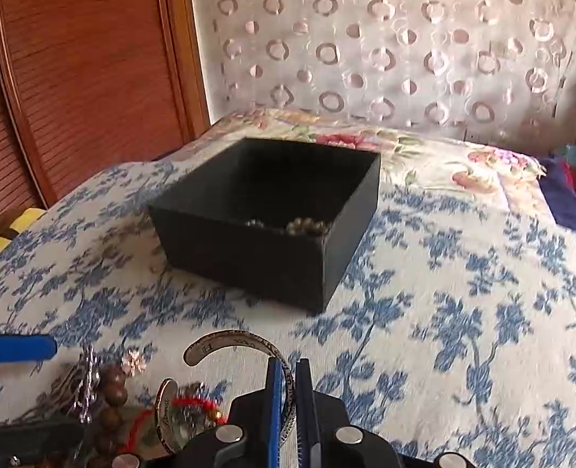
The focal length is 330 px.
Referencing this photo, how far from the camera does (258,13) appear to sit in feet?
5.851

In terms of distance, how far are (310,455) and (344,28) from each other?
6.901 feet

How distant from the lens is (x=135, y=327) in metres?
0.199

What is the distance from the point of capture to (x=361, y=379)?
15.9cm

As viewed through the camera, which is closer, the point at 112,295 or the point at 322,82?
the point at 112,295

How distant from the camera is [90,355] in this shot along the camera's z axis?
15.6 centimetres

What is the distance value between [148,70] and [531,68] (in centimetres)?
193.2

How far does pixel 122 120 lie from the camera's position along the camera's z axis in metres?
1.020

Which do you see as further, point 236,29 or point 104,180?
point 236,29

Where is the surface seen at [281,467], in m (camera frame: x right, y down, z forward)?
(-0.003, 0.105, 0.123)

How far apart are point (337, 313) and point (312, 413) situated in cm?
11.7

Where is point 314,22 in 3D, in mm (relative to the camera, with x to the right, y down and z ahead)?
(159, -1307, 1722)

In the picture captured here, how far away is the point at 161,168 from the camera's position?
1.358ft

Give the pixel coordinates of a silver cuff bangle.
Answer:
(236, 342)

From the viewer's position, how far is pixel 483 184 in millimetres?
915

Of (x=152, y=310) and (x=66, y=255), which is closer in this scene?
(x=152, y=310)

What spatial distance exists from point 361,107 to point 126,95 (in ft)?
4.661

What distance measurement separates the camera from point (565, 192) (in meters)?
0.860
